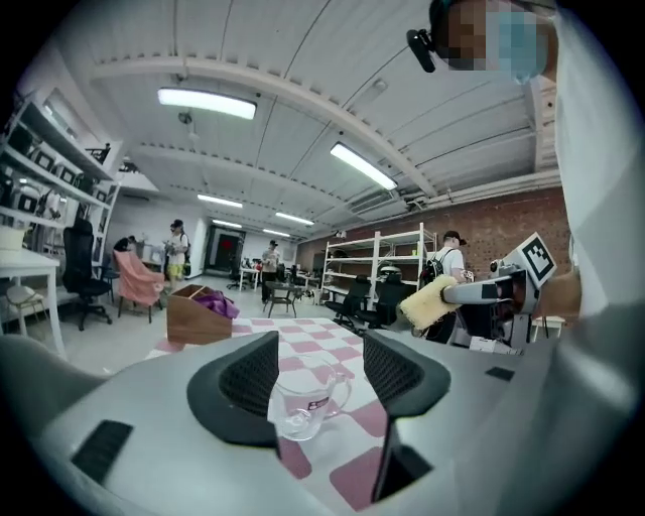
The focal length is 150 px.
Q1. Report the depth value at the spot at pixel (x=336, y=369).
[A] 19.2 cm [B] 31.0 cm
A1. [B]

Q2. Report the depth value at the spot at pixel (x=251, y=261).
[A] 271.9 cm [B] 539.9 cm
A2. [B]

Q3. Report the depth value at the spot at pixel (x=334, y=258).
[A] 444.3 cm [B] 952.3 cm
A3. [A]

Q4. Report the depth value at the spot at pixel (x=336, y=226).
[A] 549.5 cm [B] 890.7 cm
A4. [A]

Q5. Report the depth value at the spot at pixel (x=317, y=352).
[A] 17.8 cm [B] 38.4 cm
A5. [B]

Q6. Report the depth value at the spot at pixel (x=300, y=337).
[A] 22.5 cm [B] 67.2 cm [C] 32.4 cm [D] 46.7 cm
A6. [D]

